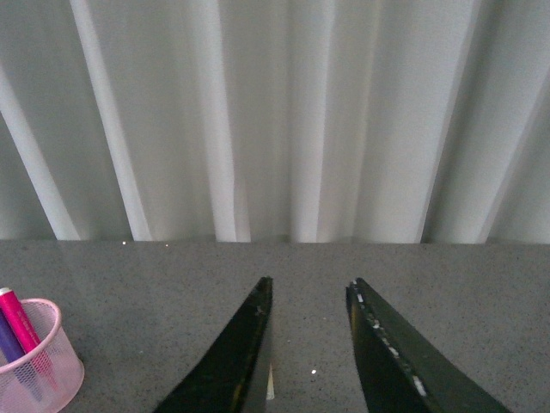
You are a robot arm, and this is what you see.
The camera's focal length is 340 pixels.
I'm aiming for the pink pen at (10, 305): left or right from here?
left
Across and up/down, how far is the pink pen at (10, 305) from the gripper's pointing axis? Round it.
left: 27 centimeters and down: 18 centimeters
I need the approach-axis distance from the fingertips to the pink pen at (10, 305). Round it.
17 centimeters
